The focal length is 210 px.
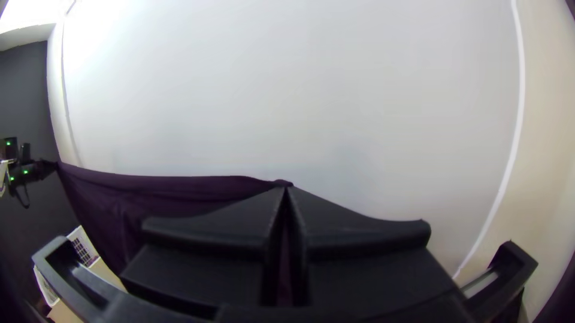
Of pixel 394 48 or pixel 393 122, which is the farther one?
pixel 393 122

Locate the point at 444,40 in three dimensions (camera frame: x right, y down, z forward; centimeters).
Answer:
(34.5, -21.4, 31.8)

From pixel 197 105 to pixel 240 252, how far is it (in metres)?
0.494

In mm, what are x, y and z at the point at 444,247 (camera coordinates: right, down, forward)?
(526, 372, 466)

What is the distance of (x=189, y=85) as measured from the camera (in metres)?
0.459

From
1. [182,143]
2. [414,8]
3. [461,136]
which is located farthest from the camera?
[182,143]

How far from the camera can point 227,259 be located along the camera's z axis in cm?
3.7

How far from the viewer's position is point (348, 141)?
43.2 cm

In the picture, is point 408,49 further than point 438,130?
No

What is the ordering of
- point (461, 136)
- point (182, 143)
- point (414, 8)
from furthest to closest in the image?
1. point (182, 143)
2. point (461, 136)
3. point (414, 8)

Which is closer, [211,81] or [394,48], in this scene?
[394,48]

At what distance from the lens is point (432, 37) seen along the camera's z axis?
0.323m

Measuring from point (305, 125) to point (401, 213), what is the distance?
1.143 ft

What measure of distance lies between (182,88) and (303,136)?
1.072 ft

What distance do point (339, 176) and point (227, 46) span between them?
0.391 metres

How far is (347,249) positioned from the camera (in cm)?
3.7

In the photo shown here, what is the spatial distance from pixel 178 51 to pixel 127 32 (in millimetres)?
258

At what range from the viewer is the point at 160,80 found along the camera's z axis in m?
0.469

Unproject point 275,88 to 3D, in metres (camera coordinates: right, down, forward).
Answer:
(-0.027, -0.102, 0.426)

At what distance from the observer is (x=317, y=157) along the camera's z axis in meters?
0.456

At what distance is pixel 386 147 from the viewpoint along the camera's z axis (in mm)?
419

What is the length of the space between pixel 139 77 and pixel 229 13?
341mm

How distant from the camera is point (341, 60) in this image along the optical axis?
0.383m
